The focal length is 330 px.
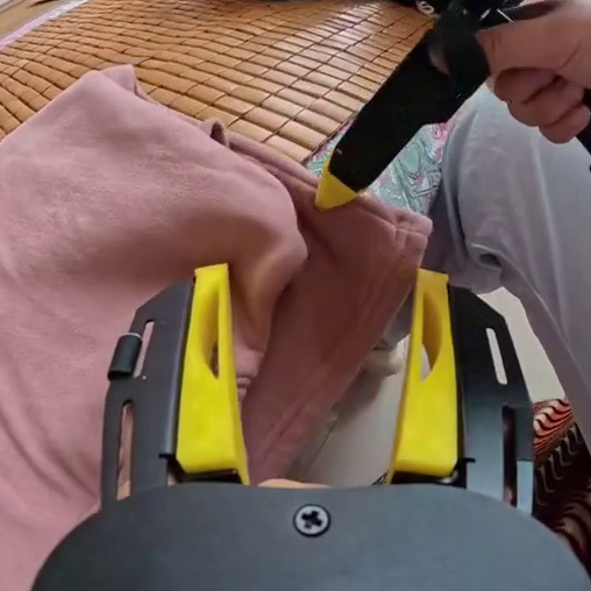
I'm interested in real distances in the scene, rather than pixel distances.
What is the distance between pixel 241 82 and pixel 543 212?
32.9 centimetres

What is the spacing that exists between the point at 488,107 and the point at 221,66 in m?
0.31

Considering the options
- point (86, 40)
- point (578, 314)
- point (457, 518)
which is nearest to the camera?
point (457, 518)

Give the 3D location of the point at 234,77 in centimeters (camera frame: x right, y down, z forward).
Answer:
(-7.6, -24.7, 32.1)

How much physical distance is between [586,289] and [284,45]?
443 mm

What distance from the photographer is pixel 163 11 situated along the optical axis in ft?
1.50

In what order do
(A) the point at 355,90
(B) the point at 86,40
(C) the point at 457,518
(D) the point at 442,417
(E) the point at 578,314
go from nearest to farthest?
(C) the point at 457,518 < (D) the point at 442,417 < (E) the point at 578,314 < (A) the point at 355,90 < (B) the point at 86,40

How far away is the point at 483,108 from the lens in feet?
0.75

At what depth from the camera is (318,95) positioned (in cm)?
30.6

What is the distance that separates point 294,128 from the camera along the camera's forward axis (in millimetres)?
280

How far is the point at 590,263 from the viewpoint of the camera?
0.549ft

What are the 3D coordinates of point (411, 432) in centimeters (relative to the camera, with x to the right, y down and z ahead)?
(2.5, 3.1, 6.8)

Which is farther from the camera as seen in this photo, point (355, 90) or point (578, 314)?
point (355, 90)

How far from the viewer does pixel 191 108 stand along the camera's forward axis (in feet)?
0.96

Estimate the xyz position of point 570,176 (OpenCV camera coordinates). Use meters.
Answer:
(0.197, -0.082, 0.172)

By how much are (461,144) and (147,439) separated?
311mm

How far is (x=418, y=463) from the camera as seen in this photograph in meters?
0.06

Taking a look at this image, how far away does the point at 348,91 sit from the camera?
31.2 centimetres

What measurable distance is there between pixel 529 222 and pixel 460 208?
7.1 cm

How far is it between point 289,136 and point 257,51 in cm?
19.4

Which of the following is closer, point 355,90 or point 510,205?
point 510,205

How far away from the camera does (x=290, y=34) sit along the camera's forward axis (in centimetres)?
38.0

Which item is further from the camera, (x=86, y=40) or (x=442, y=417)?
(x=86, y=40)
